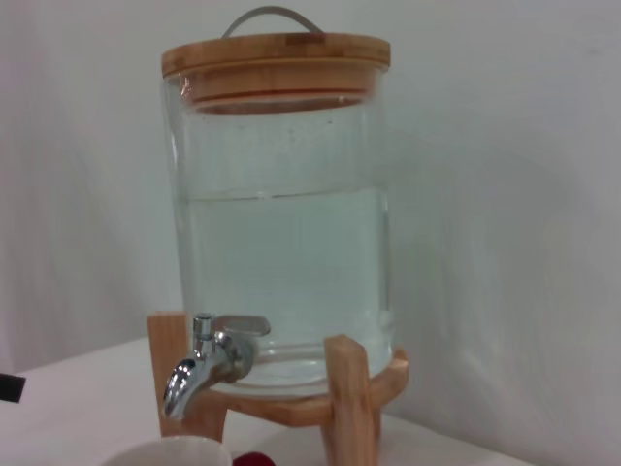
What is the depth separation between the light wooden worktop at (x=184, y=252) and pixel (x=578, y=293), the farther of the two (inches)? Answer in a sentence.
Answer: I can't spot any light wooden worktop.
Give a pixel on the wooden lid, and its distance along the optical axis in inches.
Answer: (x=277, y=60), 13.2 inches
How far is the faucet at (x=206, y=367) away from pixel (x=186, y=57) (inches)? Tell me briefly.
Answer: Roughly 7.2 inches.
